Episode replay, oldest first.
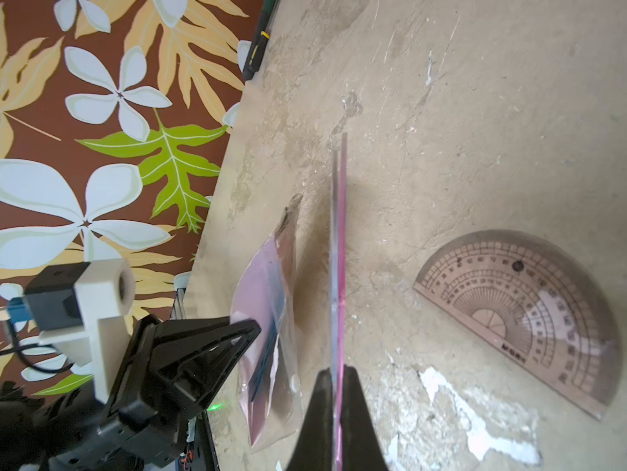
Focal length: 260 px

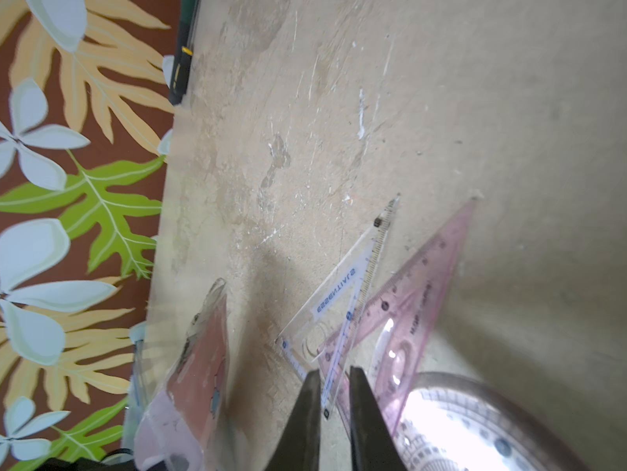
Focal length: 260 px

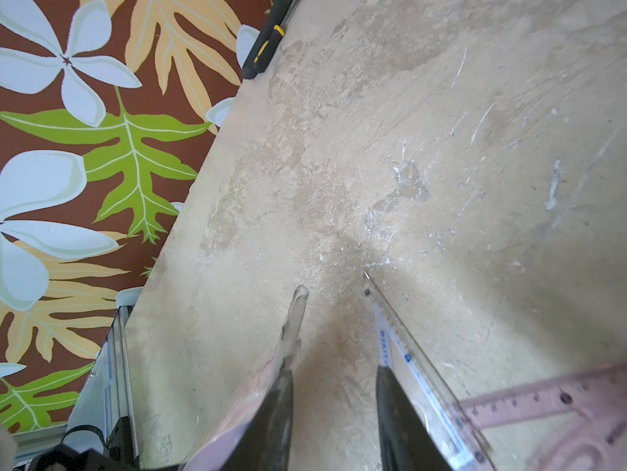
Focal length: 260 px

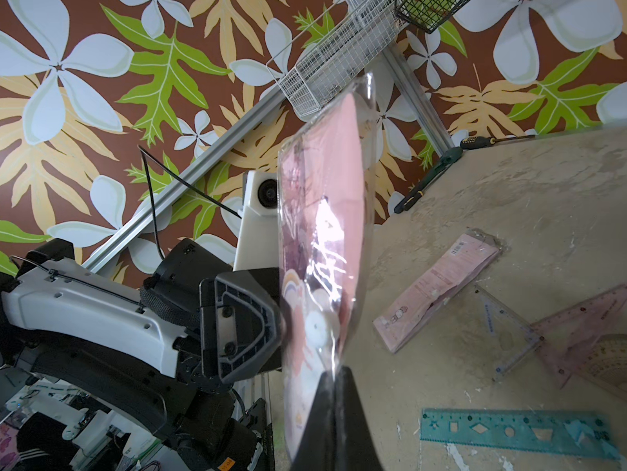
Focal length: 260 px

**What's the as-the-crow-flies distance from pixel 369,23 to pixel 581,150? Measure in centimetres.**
about 42.5 cm

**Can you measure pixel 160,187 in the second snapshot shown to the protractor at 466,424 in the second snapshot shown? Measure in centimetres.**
about 58.5 cm

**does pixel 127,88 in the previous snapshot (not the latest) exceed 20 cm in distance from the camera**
yes

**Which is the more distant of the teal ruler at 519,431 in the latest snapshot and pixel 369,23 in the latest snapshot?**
pixel 369,23 in the latest snapshot

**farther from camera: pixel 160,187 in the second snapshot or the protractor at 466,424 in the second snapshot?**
pixel 160,187 in the second snapshot

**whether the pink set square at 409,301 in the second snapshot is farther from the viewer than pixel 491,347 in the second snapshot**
yes

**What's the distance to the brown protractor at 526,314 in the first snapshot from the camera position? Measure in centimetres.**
about 12.6 cm

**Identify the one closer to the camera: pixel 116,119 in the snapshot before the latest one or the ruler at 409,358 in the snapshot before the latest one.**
the ruler at 409,358 in the snapshot before the latest one

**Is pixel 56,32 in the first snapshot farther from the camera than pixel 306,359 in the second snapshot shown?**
yes

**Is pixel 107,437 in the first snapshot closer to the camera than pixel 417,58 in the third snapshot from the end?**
no

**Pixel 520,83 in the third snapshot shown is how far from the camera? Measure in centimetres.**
about 15.4 cm

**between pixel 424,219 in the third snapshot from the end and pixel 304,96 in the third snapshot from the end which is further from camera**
pixel 304,96 in the third snapshot from the end

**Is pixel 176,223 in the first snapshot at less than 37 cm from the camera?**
no

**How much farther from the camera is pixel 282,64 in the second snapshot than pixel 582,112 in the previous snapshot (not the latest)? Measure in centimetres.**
7.8 cm

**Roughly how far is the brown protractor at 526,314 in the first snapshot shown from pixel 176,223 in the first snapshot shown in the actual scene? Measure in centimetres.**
about 64.2 cm

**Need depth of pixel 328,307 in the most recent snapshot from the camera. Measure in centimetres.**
about 10.3 cm

